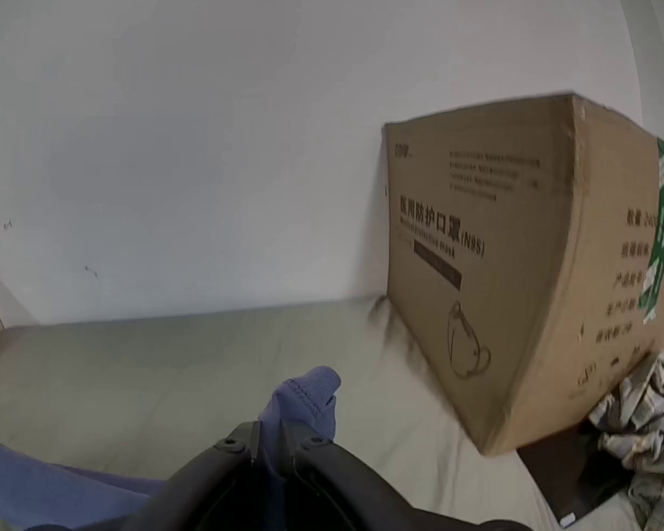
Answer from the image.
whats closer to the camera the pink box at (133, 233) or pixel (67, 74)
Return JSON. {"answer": null}
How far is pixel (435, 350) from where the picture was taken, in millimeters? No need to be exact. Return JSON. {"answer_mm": 608}
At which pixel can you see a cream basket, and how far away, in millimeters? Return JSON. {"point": null, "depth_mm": null}
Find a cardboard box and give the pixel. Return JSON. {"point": [544, 267]}
